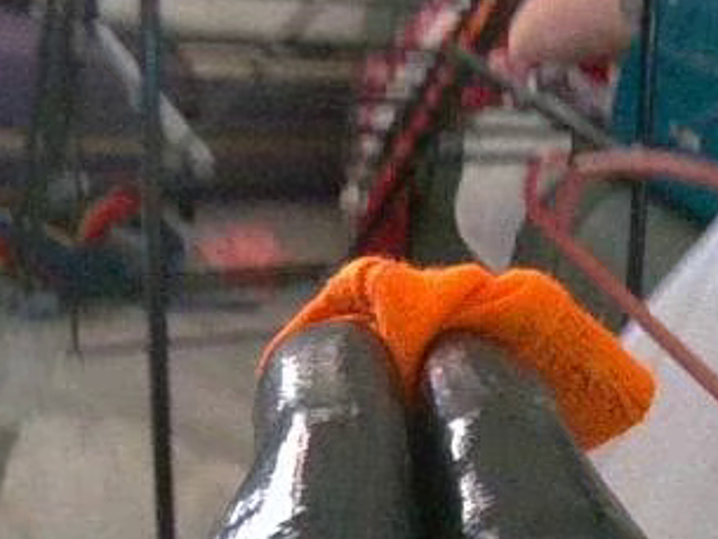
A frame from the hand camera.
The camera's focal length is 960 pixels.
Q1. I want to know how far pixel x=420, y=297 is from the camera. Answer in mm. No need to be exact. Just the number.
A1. 92

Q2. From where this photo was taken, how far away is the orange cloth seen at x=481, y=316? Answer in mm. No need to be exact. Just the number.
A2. 91

